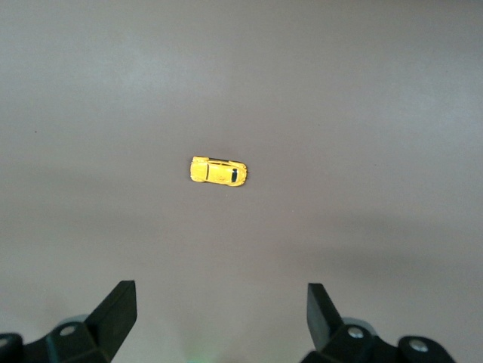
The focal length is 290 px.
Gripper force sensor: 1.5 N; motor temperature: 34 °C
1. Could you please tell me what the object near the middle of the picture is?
A yellow toy car.
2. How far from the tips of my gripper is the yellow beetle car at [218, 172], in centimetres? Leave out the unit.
38.4
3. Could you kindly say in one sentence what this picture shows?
The picture shows a small yellow toy car on a plain grey surface, with the two black fingers of a gripper at the bottom edge.
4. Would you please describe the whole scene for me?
A small yellow toy car sits on a plain, smooth grey surface. Two black gripper fingers reach in from the bottom left and bottom right corners. The rest of the surface is mostly empty, with some soft shadows and reflections.
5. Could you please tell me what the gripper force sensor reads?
1.5 N
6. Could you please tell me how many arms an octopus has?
An octopus has eight arms.
